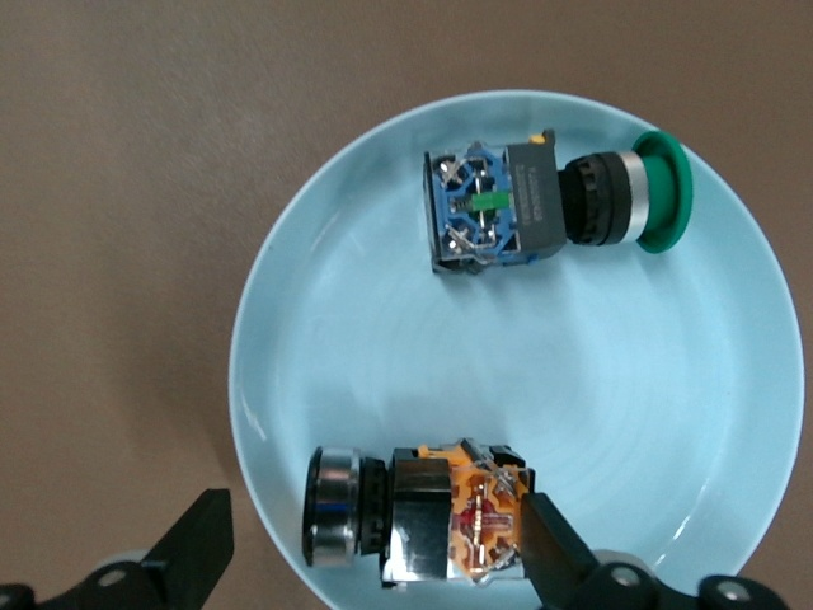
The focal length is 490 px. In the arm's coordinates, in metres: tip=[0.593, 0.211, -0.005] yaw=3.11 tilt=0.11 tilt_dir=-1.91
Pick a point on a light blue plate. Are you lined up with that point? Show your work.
Light blue plate: at (639, 374)
Where the gripper would land: (379, 496)
Error right in the picture ~ 0.092 m
Error up in the picture ~ 0.038 m
Picture right, in the arm's axes = (cos(yaw), sin(yaw)) = (cos(3.11), sin(3.11)) = (-1.000, 0.032)
Picture up, in the arm's axes = (-sin(yaw), cos(yaw)) = (-0.032, -1.000)
Move = error right * picture right + error up * picture up = 0.092 * (-1.000, 0.032) + 0.038 * (-0.032, -1.000) = (-0.093, -0.035) m
Target = tip + move = (0.593, 0.211) + (-0.093, -0.035) = (0.500, 0.176) m
Distance to move = sqrt((-0.093)**2 + (-0.035)**2) = 0.099 m
Lined up (within 0.02 m)? 0.099 >= 0.02, so no
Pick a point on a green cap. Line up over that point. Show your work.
Green cap: at (662, 153)
Where the gripper would land: (379, 496)
Error right in the picture ~ 0.089 m
Error up in the picture ~ 0.108 m
Picture right, in the arm's axes = (cos(yaw), sin(yaw)) = (cos(3.11), sin(3.11)) = (-1.000, 0.032)
Picture up, in the arm's axes = (-sin(yaw), cos(yaw)) = (-0.032, -1.000)
Move = error right * picture right + error up * picture up = 0.089 * (-1.000, 0.032) + 0.108 * (-0.032, -1.000) = (-0.092, -0.105) m
Target = tip + move = (0.593, 0.211) + (-0.092, -0.105) = (0.501, 0.106) m
Distance to move = sqrt((-0.092)**2 + (-0.105)**2) = 0.140 m
Lined up before moving (within 0.02 m)? 0.140 >= 0.02, so no
